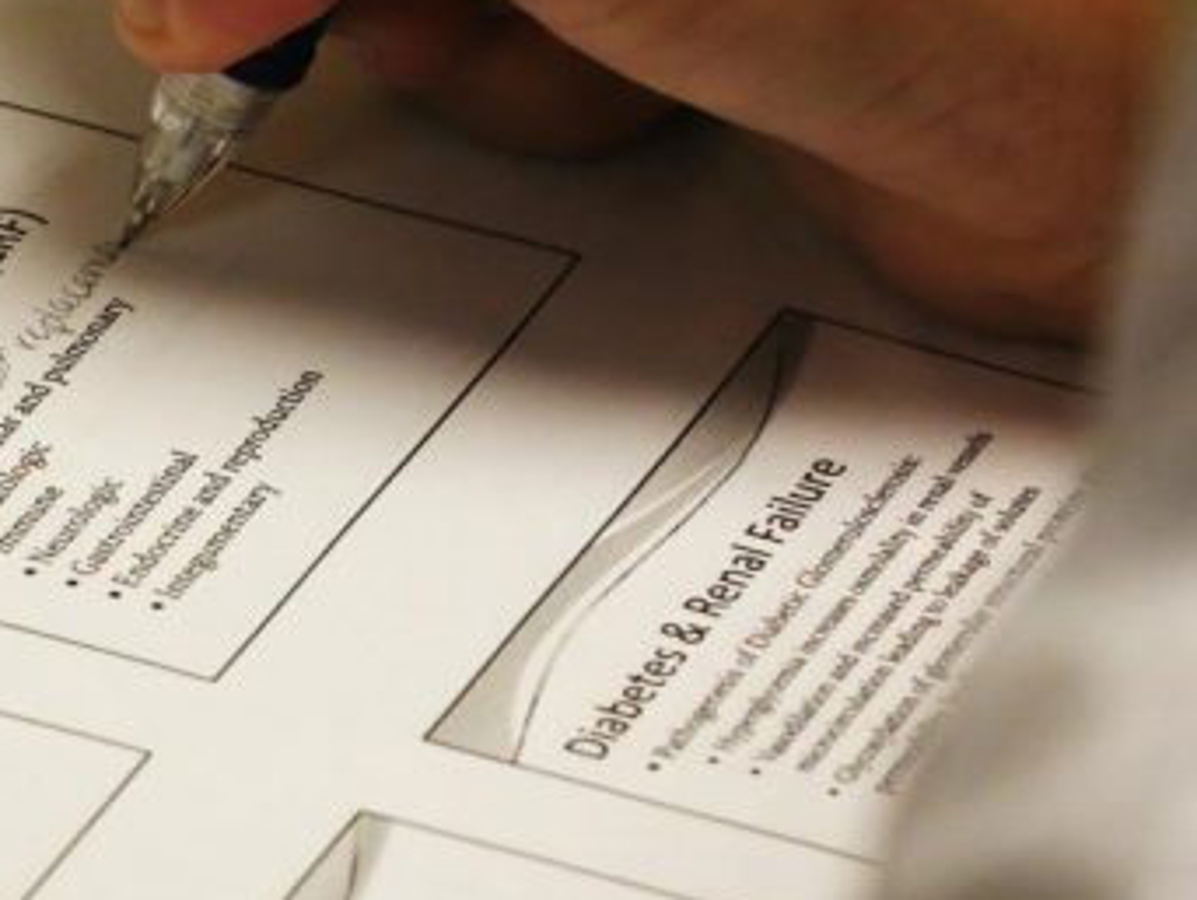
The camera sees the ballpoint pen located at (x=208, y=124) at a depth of 54 cm.
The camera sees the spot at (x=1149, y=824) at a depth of 28 cm.
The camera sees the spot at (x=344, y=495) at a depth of 51 cm.
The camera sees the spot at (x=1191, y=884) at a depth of 28 cm.
